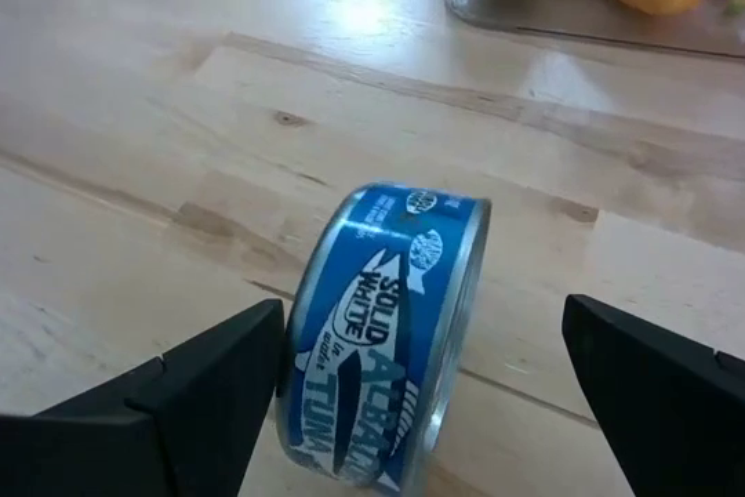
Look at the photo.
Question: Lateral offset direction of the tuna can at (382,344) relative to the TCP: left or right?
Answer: left

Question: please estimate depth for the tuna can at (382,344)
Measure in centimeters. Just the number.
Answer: 8.8

